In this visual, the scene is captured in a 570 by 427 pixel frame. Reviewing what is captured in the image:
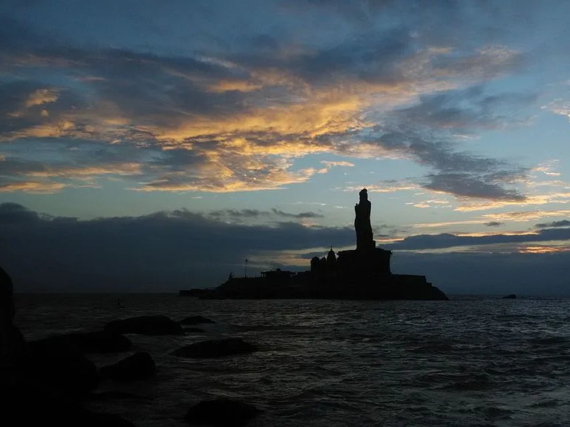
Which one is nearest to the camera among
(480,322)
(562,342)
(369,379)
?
(369,379)

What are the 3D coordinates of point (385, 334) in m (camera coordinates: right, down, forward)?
(9.99, 12.08, 48.85)

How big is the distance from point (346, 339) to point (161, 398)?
2689cm

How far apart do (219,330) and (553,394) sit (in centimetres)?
4081

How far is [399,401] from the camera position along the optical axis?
19.6 m

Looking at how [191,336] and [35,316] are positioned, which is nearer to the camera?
[191,336]

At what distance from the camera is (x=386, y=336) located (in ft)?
155

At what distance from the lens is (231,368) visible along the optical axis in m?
27.9

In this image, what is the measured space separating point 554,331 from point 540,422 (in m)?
41.7

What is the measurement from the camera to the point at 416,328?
191ft

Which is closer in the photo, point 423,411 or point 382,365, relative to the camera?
point 423,411

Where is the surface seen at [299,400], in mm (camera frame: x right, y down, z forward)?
(597, 7560, 20062)

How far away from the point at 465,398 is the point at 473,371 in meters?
6.98

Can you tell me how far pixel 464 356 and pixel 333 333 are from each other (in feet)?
66.1

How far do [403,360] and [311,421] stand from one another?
1503 cm

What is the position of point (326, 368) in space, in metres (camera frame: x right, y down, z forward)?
(2.36, 8.72, 27.77)

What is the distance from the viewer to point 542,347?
38018 millimetres

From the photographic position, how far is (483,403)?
1929cm

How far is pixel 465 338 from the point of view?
44.6 metres

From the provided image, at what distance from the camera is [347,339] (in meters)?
44.8

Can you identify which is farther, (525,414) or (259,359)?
(259,359)

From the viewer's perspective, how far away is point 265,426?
53.2ft

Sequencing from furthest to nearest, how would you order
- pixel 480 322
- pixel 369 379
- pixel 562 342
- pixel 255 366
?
1. pixel 480 322
2. pixel 562 342
3. pixel 255 366
4. pixel 369 379
